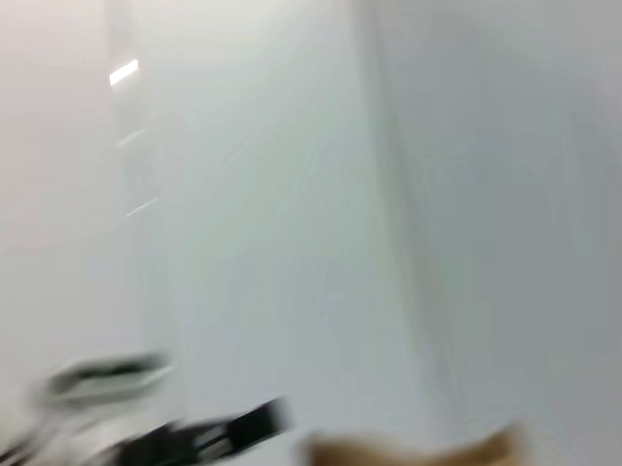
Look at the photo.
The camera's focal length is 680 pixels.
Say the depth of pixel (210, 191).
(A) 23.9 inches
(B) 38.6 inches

B

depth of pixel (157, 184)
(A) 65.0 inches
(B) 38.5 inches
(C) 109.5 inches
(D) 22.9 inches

B

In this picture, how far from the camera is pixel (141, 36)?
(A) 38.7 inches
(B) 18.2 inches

A

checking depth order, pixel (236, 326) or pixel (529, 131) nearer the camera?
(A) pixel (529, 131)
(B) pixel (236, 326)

A

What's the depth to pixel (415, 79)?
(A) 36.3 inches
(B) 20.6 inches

A

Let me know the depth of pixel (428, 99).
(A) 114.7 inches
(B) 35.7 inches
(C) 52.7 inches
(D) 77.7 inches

B

